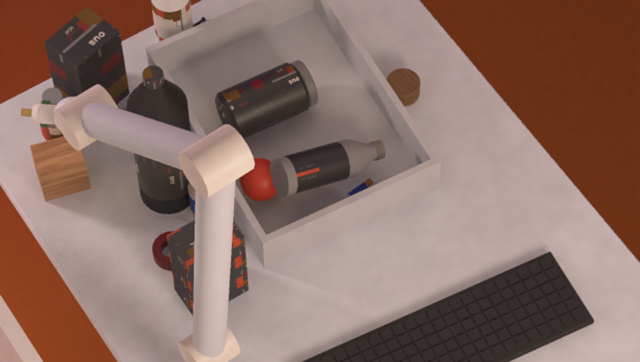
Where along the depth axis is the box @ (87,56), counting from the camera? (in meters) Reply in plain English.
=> I'd say 3.06 m.
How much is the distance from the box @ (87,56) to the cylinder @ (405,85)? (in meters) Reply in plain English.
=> Roughly 0.50 m.
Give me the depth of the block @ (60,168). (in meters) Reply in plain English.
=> 3.06 m, roughly.
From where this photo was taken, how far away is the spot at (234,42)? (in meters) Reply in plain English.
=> I'd estimate 3.27 m.
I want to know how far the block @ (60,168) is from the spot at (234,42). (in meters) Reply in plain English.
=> ~0.39 m
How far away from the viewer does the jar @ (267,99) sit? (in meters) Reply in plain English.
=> Maybe 3.12 m.
